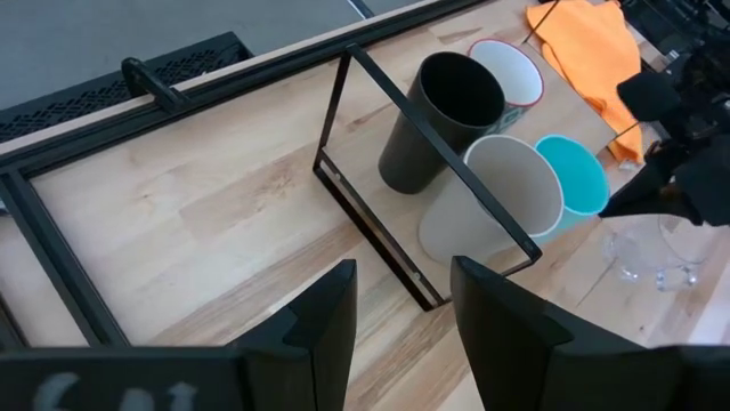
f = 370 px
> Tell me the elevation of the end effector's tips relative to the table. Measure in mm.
The drop is 268mm.
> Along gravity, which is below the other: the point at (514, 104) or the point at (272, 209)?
The point at (272, 209) is lower.
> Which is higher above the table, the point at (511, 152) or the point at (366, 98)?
The point at (511, 152) is higher.
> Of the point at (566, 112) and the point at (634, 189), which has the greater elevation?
It's the point at (634, 189).
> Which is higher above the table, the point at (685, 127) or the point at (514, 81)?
It's the point at (685, 127).
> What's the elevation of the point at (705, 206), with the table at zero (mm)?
It's 205mm up.
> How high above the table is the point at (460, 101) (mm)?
Its height is 140mm.
